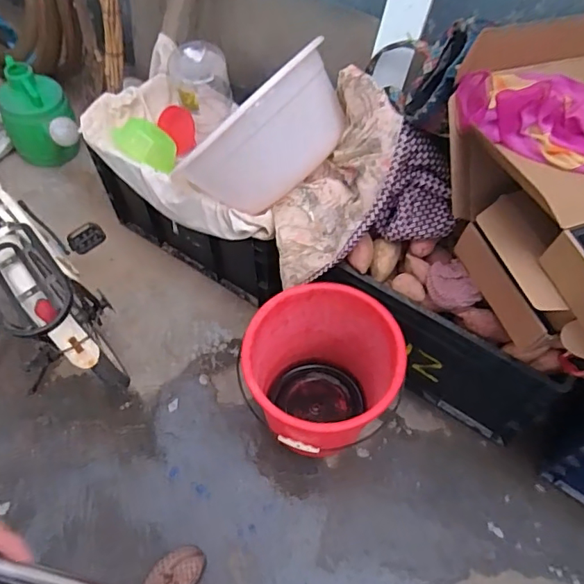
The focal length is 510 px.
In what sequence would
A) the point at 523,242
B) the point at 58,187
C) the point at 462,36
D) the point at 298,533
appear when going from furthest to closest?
the point at 58,187, the point at 298,533, the point at 462,36, the point at 523,242

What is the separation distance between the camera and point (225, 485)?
1155 millimetres

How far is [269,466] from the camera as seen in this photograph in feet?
3.861

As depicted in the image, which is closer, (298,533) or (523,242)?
(523,242)

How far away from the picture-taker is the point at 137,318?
1.418m

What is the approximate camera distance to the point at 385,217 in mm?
1067

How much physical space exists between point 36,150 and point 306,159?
1049 mm

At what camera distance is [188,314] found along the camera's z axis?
1.430 metres

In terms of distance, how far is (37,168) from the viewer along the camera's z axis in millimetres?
1747

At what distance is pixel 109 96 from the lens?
1.376m

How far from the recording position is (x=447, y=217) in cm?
105.1

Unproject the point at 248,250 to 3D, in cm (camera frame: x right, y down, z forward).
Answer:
(-11.9, -11.2, 141.6)

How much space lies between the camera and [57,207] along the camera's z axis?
1628 millimetres

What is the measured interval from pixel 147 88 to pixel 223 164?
48.9 centimetres

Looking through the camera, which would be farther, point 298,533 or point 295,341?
point 295,341

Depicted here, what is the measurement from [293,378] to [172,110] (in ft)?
2.551

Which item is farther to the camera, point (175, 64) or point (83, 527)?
point (175, 64)

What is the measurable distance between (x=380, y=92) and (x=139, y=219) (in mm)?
802

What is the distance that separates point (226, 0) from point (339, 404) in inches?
43.06

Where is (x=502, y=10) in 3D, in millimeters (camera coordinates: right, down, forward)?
(435, -579, 1094)

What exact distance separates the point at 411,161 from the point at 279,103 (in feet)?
0.940

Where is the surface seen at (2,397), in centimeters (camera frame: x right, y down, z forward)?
(-72.2, 26.4, 127.3)

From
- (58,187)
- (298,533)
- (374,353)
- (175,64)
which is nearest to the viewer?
(298,533)
